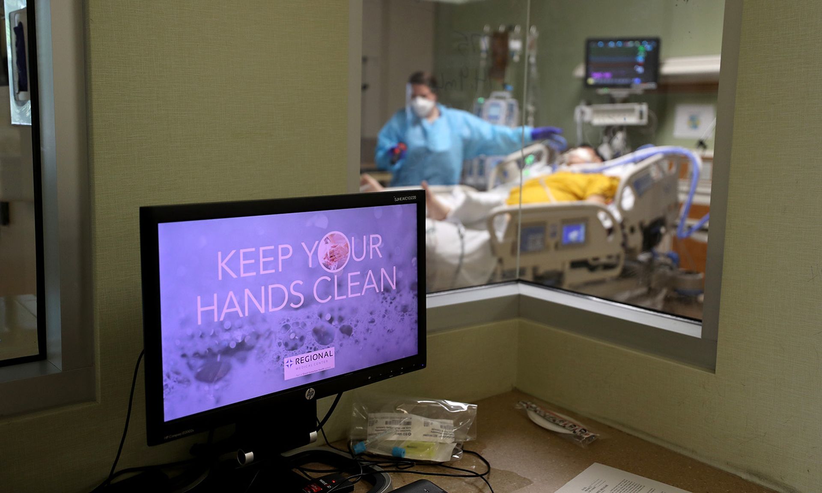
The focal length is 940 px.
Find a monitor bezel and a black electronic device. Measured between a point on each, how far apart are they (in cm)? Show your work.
Monitor bezel: pixel (283, 396), depth ≈ 147.3 cm
Black electronic device: pixel (275, 310), depth ≈ 145.6 cm
Difference in the image plane ≈ 13.5 cm
Depth difference = 147.3 - 145.6 = 1.7 cm
Distance = √(difference in the image plane² + depth difference²) = √(13.5² + 1.7²) = 13.6 cm
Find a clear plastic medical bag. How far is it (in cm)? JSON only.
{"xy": [411, 427], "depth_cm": 171.1}
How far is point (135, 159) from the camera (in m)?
1.490
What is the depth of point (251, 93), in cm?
159.0
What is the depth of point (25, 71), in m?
1.463
